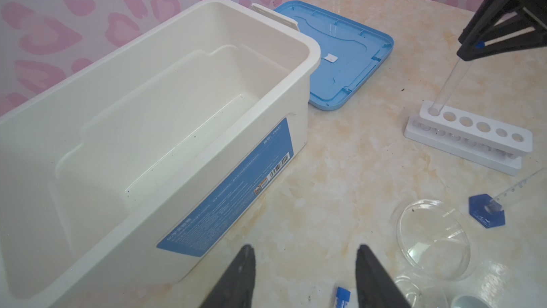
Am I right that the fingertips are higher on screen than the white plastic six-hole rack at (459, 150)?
No.
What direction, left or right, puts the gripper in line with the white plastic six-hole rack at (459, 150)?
Going by the photo, right.
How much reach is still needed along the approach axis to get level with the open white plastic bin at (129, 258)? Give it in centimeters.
6.6 centimeters or so.
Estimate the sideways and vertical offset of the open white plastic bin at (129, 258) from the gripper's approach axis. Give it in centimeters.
You'd move 14.7 centimeters left and 9.2 centimeters down.
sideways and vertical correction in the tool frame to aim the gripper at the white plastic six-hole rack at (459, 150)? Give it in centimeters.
Go 24.3 centimeters right and 9.4 centimeters down.
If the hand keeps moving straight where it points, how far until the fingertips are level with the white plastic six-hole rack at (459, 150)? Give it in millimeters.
Roughly 227 millimeters.
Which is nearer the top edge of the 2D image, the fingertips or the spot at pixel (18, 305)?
The fingertips are nearer the top of the 2D image than the spot at pixel (18, 305).
